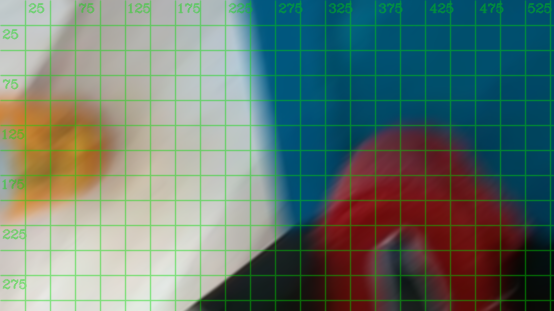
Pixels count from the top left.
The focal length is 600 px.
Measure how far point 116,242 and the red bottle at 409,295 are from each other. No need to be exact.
7 inches

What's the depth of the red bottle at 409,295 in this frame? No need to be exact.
3 inches

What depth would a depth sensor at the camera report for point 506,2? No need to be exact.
8 inches

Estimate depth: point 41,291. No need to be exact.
10 inches

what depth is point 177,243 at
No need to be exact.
9 inches

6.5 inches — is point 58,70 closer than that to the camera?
no

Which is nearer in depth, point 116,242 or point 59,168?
point 59,168

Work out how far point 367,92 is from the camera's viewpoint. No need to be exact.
8 inches

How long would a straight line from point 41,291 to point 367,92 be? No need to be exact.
6 inches

